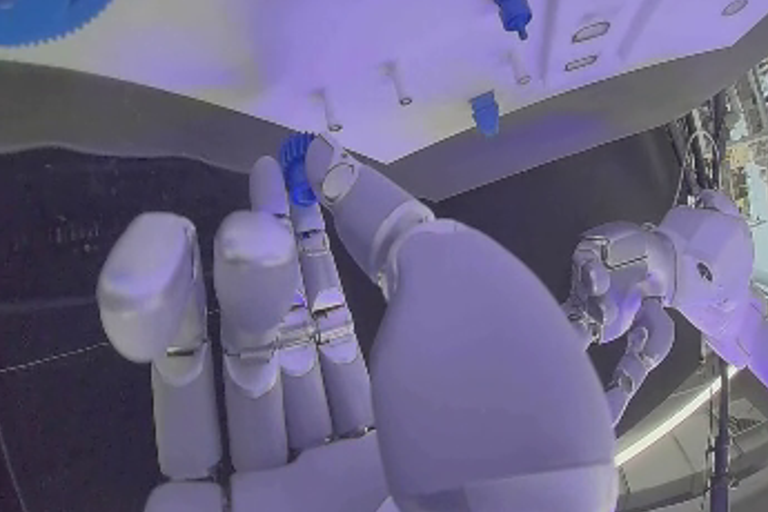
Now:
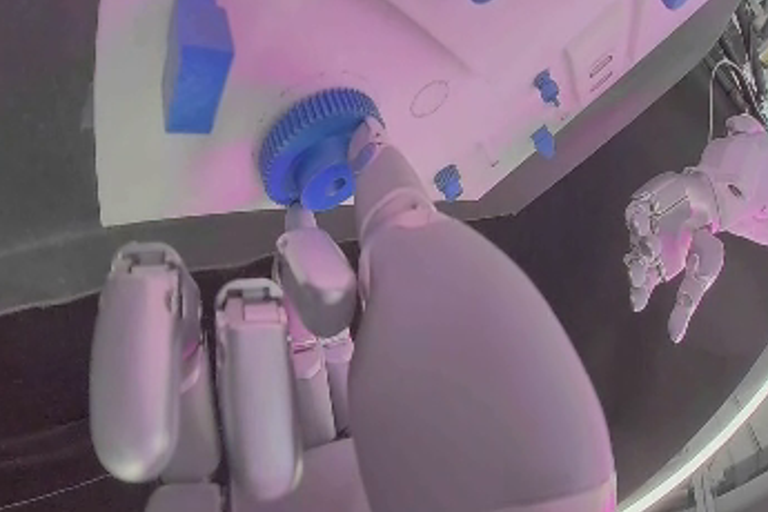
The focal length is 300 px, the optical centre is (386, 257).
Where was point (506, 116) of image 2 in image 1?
[439, 34]
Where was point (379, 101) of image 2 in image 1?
out of view
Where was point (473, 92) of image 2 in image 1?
out of view
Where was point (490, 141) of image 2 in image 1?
[409, 70]
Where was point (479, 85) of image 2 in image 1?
out of view
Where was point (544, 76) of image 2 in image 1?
out of view
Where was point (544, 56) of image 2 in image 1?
out of view
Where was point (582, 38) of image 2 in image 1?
out of view
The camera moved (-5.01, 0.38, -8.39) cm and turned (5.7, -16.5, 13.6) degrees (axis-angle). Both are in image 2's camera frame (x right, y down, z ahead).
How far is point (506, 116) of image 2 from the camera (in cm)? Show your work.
Match in image 1: (439, 34)
Lens distortion: too large to triangulate
Depth by eye ≈ 21.6 cm
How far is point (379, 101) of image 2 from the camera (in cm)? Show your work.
Match in image 1: out of view, so can't triangulate
Depth by eye ≈ 13.4 cm
